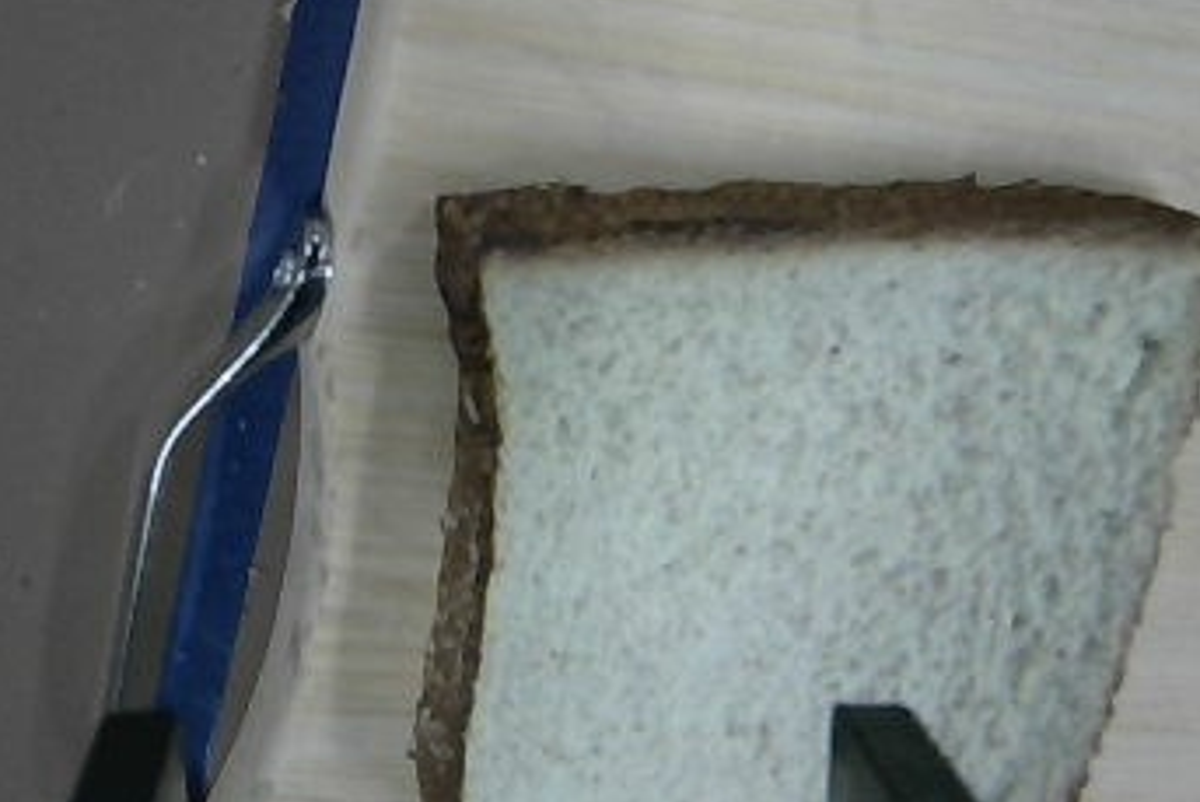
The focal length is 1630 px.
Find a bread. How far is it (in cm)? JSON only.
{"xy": [806, 446], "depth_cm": 21.5}
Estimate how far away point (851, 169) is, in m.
0.218
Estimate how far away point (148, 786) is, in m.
0.137
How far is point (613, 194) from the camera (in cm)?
21.3
